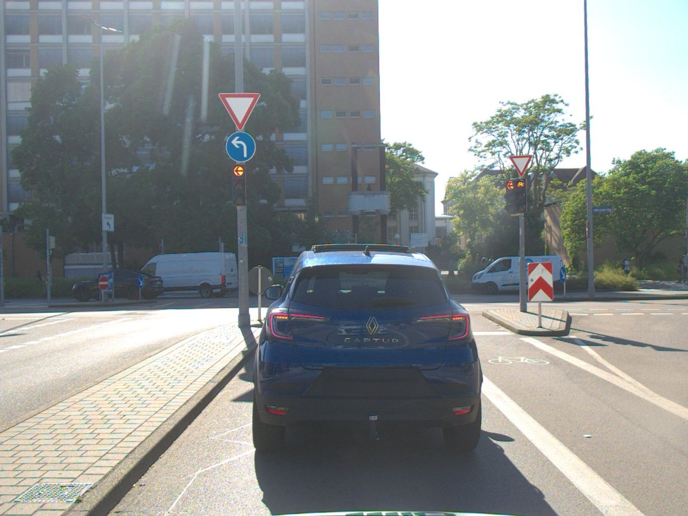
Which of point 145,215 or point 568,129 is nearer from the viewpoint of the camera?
point 145,215

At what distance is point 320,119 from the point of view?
79911 mm

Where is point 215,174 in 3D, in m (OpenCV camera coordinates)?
(-9.59, -5.93, 52.20)

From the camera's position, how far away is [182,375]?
8283 millimetres

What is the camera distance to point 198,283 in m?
40.5

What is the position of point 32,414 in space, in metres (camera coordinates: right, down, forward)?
(-2.80, 1.34, 6.34)

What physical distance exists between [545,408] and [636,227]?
3867 cm

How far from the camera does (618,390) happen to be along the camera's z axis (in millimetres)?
7971

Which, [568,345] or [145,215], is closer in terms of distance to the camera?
[568,345]

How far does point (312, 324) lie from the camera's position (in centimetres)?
503

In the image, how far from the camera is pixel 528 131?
7057 cm

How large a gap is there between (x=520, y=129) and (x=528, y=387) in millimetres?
62413

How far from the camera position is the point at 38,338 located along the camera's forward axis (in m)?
14.7

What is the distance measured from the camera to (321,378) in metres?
5.00

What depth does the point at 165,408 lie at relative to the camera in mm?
6549

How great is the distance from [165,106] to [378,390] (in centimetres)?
4910

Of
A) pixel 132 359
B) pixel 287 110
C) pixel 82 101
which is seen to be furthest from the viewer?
pixel 287 110

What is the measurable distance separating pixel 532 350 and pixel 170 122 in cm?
4583

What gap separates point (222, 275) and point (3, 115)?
172 feet

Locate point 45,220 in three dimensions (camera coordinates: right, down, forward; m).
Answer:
(-19.80, -2.36, 46.71)

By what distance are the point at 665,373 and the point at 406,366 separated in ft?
18.6

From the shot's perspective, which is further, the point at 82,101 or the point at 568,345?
the point at 82,101

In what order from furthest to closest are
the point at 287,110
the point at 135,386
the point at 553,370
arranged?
the point at 287,110 > the point at 553,370 > the point at 135,386
